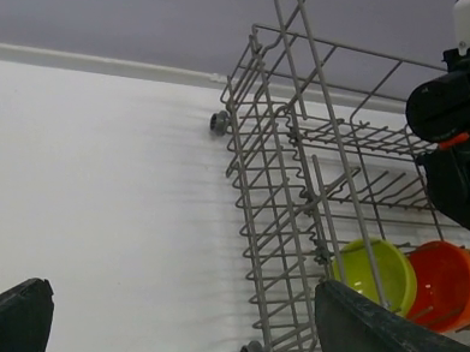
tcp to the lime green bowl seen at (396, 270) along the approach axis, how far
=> Something like 21.7cm.
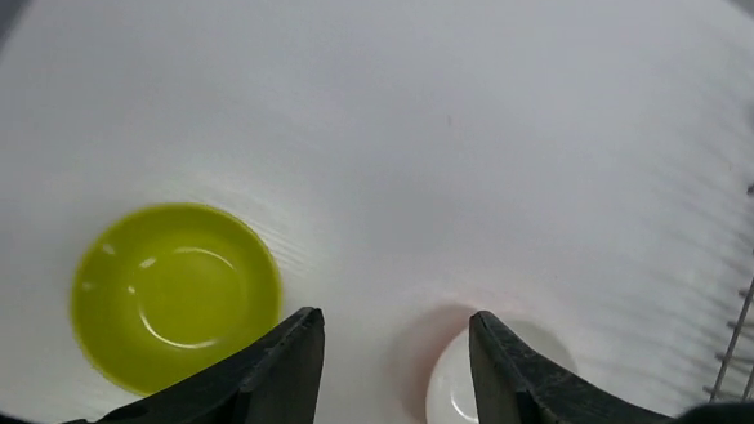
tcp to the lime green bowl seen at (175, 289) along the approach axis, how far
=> Something like 10.8cm.
